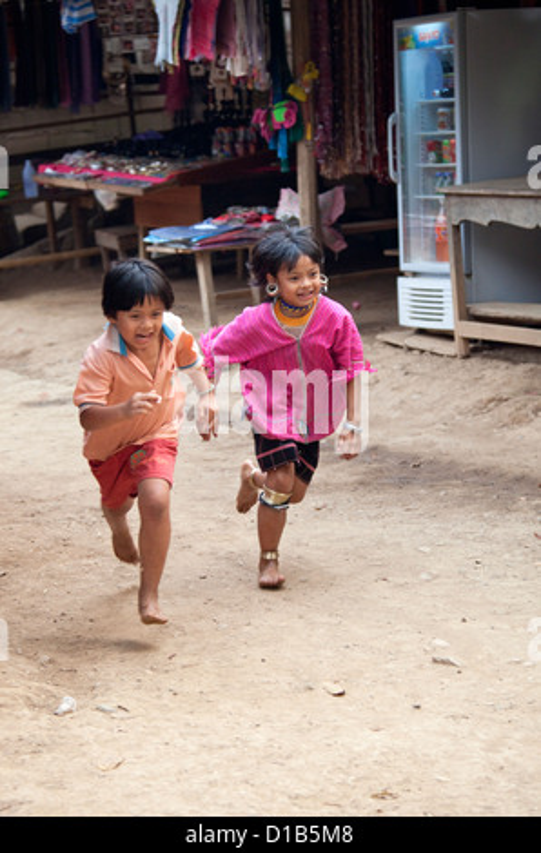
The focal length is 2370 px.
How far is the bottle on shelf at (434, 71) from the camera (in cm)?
1757.7
